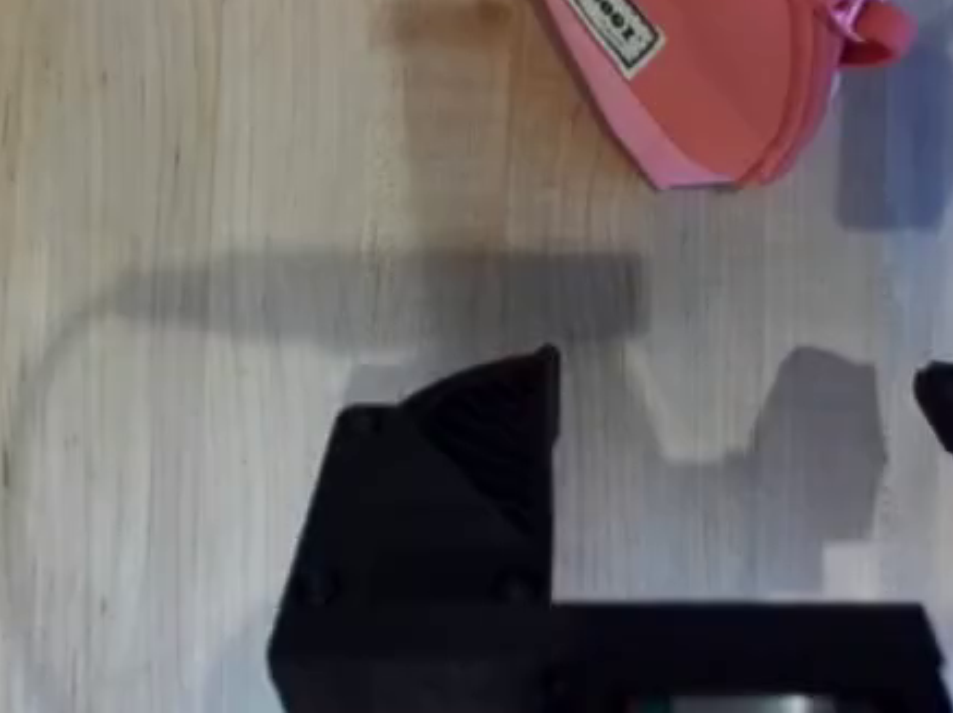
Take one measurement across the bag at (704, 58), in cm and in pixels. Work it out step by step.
Real size ≈ 9.6 cm
Endpoints: (574, 58), (893, 58)
Size in pixels = 893 - 574 = 319 px
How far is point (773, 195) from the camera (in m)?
0.28
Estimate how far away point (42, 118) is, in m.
0.24
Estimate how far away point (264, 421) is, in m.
0.25
